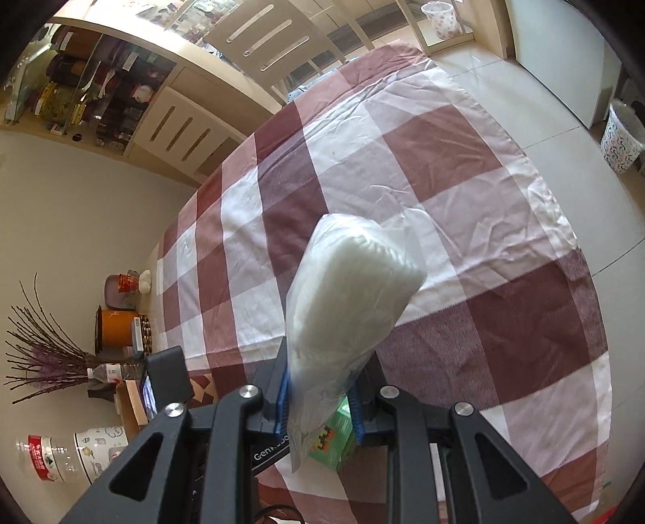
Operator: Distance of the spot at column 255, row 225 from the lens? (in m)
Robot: approx. 0.334 m
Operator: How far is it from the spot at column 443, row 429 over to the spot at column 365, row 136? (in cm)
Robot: approx. 28.2 cm
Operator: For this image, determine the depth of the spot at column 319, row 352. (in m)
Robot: approx. 0.080 m
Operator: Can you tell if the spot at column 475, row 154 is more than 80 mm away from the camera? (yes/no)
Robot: yes
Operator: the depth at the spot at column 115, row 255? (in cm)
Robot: approx. 74.3 cm
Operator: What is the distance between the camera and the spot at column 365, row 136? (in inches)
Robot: approx. 9.8 in
